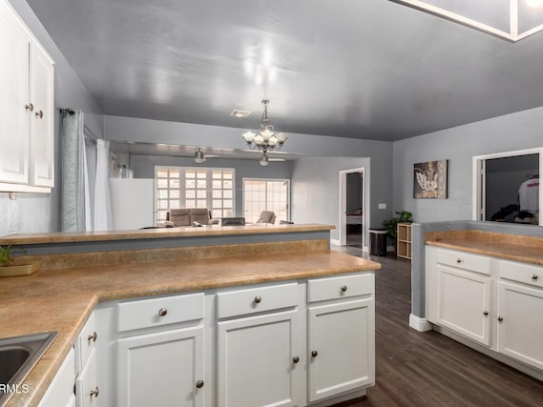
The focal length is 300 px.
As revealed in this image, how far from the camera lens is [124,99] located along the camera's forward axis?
3861 mm

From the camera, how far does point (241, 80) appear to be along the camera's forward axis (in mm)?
3208

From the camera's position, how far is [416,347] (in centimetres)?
258

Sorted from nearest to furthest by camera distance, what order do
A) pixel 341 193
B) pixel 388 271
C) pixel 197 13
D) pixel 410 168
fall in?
1. pixel 197 13
2. pixel 388 271
3. pixel 410 168
4. pixel 341 193

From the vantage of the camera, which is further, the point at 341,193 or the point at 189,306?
the point at 341,193

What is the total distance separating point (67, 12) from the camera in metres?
2.01

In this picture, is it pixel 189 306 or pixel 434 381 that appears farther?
pixel 434 381

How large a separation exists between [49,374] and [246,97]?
11.5 ft

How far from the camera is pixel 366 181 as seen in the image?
22.5 ft

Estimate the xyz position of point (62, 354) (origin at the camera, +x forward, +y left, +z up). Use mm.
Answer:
(835, 585, -422)

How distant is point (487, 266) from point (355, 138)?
15.2 ft

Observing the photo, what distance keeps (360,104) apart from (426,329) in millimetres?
2796

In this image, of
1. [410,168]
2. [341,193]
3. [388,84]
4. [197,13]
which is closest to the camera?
[197,13]

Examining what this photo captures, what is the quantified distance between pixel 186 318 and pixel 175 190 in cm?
783

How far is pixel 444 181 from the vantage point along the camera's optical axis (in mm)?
5628

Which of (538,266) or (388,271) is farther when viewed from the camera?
(388,271)

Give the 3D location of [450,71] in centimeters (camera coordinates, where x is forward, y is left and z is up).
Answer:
(299, -176, 129)

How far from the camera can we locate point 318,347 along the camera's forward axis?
5.62 ft

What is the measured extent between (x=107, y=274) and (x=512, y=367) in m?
2.89

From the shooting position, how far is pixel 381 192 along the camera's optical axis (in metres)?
6.85

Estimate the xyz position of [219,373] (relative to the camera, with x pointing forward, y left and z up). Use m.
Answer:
(1.49, 0.26, -0.84)

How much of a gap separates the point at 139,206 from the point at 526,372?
430 centimetres

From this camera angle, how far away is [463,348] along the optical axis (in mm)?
2578
